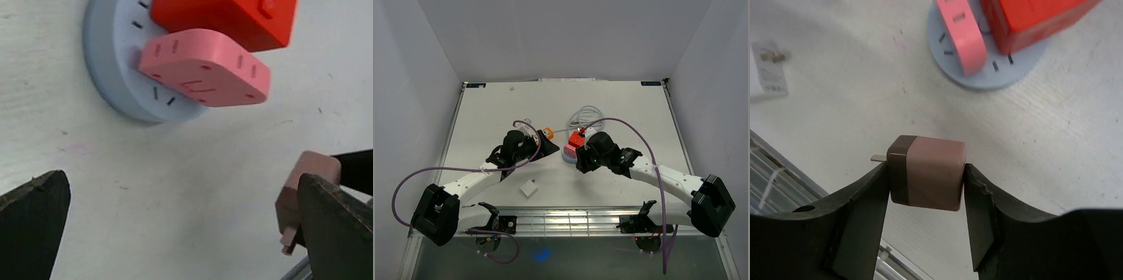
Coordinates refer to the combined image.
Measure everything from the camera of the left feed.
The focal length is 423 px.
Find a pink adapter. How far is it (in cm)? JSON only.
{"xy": [205, 66], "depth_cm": 20.8}
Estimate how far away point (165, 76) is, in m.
0.232
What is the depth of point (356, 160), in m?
0.263
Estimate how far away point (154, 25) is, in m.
0.245
